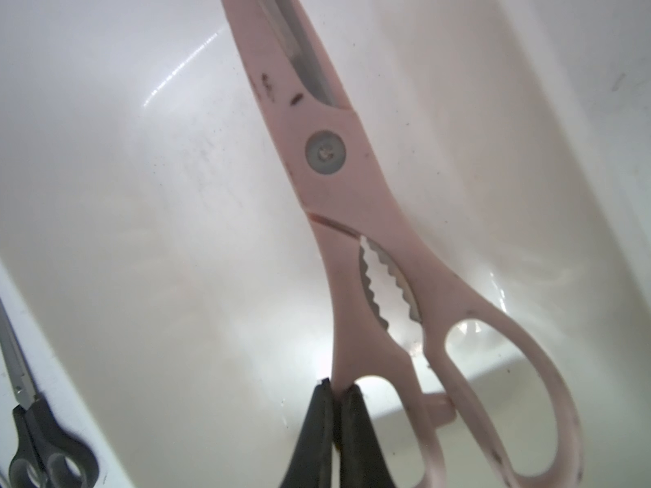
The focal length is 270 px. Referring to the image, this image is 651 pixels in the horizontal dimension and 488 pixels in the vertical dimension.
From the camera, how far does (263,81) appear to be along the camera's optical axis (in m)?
0.070

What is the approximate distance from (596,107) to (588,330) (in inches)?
3.51

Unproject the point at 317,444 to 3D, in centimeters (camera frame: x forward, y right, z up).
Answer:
(6.7, -0.2, -4.6)

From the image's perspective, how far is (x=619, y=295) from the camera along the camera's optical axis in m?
0.116

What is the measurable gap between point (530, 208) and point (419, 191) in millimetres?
48

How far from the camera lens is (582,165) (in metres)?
0.112

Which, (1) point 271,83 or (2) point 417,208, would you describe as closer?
(1) point 271,83

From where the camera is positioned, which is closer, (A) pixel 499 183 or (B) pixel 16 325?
(A) pixel 499 183

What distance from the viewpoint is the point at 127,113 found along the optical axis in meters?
0.143

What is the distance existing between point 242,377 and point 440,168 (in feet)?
0.481

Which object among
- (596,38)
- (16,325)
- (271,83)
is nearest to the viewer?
(271,83)

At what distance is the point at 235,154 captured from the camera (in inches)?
5.43

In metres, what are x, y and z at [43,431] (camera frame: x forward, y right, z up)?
(0.181, -0.182, -0.113)

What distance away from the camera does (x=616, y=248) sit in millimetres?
114

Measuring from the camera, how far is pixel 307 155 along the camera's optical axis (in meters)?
0.072

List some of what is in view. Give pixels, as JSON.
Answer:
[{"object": "box", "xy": [89, 210]}]

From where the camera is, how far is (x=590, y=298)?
0.119 meters
